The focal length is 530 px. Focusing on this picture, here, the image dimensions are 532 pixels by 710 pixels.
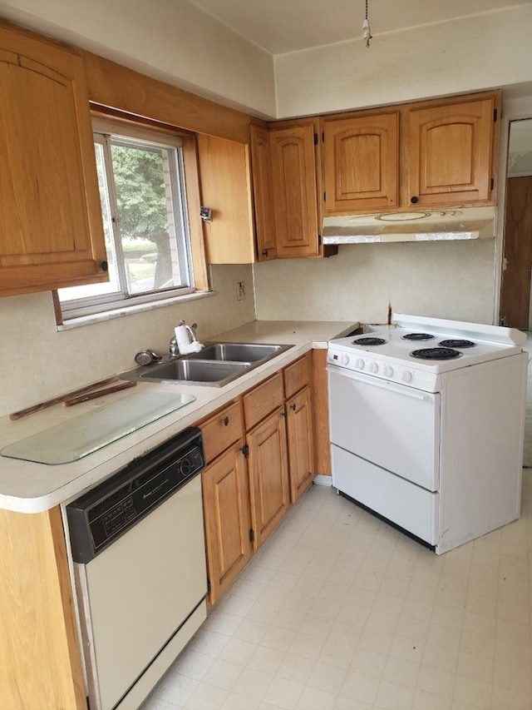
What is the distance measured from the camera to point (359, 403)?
271cm

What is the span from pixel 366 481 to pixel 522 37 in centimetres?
232

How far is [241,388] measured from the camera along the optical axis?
84.3 inches

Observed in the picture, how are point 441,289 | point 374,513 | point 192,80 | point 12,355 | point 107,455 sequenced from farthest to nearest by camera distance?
1. point 441,289
2. point 374,513
3. point 192,80
4. point 12,355
5. point 107,455

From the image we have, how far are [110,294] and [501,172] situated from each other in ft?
7.46

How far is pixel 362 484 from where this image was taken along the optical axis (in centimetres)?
281

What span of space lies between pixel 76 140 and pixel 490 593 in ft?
7.63

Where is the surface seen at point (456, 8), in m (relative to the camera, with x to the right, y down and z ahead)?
(0.91, -1.65, 2.52)

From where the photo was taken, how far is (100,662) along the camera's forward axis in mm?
1442

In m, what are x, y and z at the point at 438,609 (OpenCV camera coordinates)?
(0.69, 1.01, 2.10)

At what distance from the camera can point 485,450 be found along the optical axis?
2482 millimetres

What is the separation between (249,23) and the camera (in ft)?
8.43

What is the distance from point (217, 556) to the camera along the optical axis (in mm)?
2041

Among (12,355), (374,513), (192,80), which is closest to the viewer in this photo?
(12,355)

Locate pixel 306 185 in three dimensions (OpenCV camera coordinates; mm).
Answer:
(240, -1008, 3141)

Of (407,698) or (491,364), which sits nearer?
(407,698)

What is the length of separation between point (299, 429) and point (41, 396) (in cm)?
135

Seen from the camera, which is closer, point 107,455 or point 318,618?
point 107,455

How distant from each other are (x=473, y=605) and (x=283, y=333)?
5.66 ft

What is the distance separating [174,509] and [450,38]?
2.62 metres

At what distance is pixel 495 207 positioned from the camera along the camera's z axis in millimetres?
2779

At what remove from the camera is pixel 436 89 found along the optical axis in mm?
2727

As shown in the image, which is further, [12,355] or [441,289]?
[441,289]
